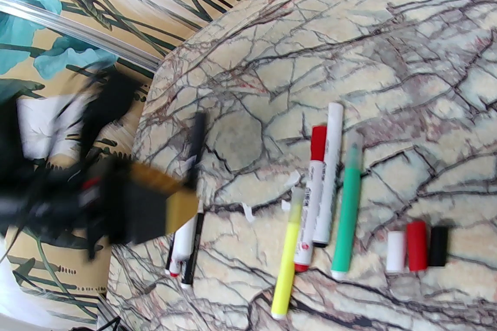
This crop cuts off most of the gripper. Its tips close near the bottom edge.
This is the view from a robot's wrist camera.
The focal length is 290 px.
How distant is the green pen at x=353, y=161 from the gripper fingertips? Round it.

8 in

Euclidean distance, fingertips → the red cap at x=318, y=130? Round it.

9 in

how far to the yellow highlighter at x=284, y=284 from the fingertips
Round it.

7 in

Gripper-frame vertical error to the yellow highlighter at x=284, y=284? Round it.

down by 5 in

